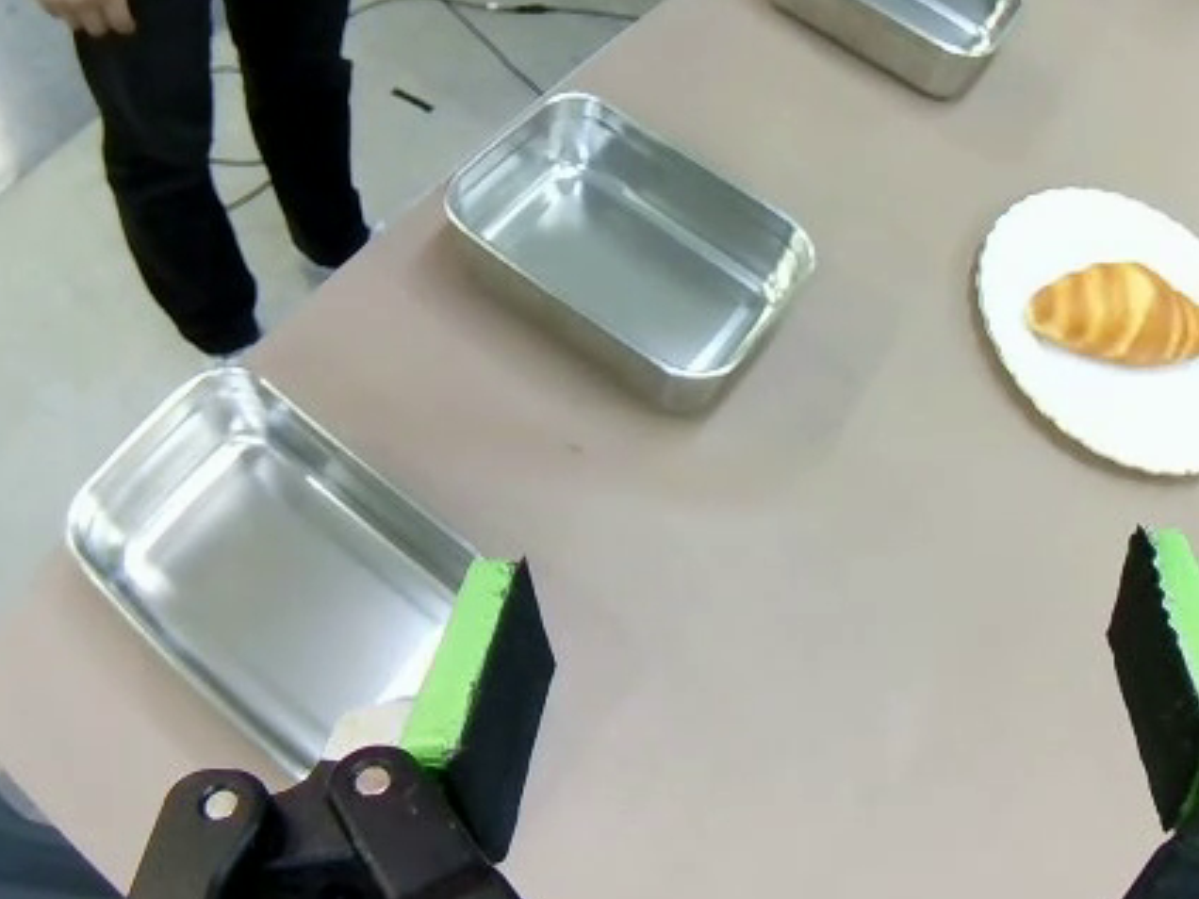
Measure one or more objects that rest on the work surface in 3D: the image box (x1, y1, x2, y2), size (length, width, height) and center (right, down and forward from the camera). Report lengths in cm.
rectangular metal tray: [68, 368, 472, 772], [16.6, 12.9, 4.5], [-15.7, 5.5, 46.4] cm
rectangular metal tray: [444, 93, 814, 413], [18.4, 13.4, 5.3], [1.0, -10.6, 55.9] cm

